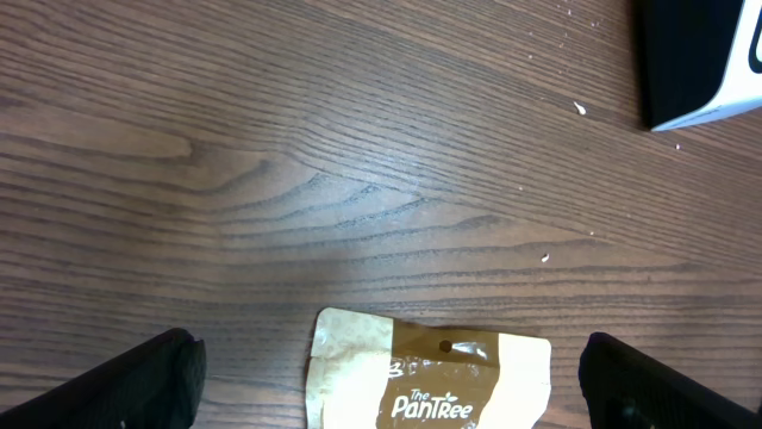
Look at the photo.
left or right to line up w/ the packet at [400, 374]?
Right, as far as I can tell.

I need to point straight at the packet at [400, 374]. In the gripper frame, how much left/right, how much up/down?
Move 1.0 centimeters right and 10.3 centimeters down.

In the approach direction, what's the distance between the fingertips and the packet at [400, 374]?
Around 8.5 centimeters to go.

